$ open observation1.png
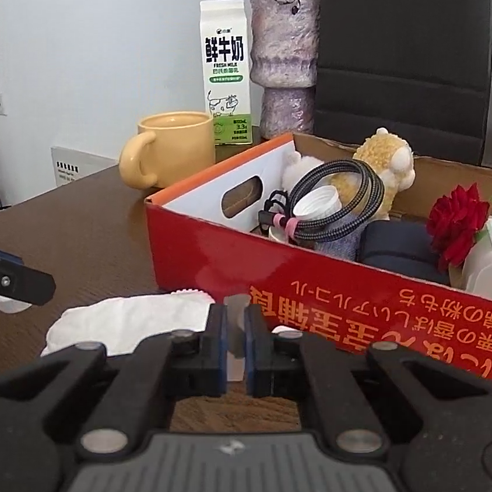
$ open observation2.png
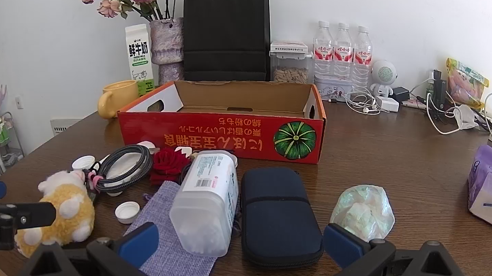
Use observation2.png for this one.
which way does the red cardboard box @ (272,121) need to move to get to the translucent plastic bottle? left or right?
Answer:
right
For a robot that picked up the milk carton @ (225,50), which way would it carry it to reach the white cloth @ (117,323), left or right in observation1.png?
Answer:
left
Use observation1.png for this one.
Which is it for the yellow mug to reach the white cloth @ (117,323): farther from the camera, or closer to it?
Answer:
closer
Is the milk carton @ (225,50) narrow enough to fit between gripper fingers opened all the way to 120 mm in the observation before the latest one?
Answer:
yep
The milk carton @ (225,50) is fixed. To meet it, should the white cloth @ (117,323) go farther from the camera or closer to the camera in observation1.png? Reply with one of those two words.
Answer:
farther
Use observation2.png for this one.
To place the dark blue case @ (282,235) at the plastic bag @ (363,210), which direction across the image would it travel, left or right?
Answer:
right
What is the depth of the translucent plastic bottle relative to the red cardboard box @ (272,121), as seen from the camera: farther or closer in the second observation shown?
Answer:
farther
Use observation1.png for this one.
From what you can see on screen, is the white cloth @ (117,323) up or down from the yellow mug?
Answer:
down
